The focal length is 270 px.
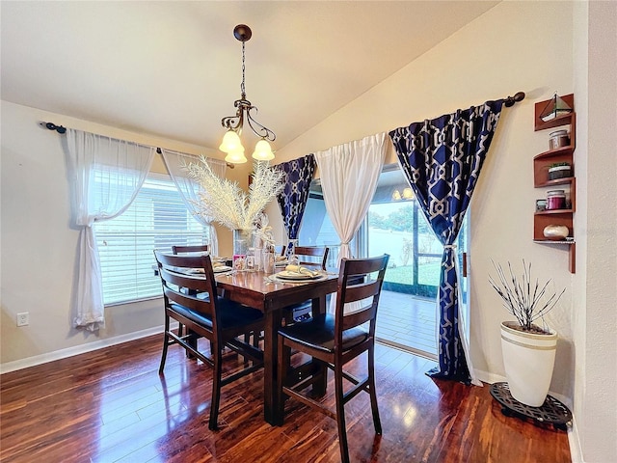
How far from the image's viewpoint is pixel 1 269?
90.2 inches

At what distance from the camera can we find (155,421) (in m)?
1.69

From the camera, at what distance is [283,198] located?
372 centimetres

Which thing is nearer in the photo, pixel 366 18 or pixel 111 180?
pixel 366 18

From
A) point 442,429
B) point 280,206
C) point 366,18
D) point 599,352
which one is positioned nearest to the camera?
point 599,352

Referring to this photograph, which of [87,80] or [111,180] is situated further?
[111,180]

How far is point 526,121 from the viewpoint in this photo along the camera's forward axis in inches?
77.9

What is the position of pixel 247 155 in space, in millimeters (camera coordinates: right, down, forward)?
(-900, -1113, 3926)

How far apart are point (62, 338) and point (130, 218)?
1314 mm

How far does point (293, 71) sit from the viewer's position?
2.50 m

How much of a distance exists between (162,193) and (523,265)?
374 cm

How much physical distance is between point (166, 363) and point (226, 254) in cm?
165

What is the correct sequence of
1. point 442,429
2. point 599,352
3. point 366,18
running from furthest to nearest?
point 366,18 > point 442,429 > point 599,352

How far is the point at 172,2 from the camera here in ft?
5.78

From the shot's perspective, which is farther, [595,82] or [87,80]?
[87,80]

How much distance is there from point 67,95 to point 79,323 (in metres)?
2.12

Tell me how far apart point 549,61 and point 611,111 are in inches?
37.3

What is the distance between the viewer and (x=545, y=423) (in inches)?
64.3

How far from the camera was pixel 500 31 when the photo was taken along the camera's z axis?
2082 millimetres

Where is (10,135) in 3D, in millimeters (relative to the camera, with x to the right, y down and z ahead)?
(-2602, -837, 2328)

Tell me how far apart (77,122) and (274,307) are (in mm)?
2841

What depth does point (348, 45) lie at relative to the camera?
7.34ft

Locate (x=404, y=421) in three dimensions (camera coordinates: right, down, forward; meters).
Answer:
(0.60, 1.19, 1.68)
